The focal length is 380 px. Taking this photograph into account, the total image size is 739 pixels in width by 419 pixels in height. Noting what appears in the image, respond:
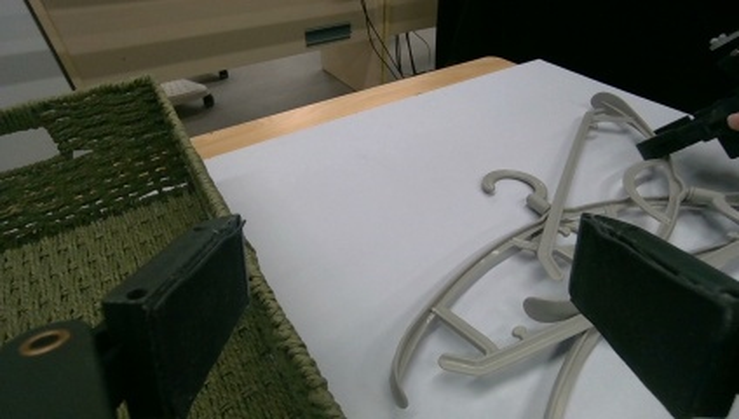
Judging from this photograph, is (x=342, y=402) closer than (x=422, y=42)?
Yes

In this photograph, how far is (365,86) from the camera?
6.124 feet

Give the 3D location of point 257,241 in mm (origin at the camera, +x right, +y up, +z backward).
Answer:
(-100, -28, -333)

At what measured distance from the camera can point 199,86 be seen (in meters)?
1.752

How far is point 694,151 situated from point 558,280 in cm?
30.6

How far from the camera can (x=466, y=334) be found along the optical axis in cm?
25.2

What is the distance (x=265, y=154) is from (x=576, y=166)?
0.354 m

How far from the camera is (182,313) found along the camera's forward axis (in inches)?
2.63

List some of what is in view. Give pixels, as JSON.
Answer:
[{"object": "hangers", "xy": [541, 243]}]

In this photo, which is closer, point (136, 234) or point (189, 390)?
point (189, 390)

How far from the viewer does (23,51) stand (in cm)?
102.3

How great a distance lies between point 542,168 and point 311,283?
0.951ft

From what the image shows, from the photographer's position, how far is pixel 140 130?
1.075 ft

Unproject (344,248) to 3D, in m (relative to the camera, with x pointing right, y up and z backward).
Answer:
(-0.022, -0.034, -0.328)

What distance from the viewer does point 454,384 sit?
240 millimetres

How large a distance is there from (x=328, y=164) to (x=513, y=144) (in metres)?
0.226

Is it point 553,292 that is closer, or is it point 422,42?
point 553,292

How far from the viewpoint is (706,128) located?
0.357 m
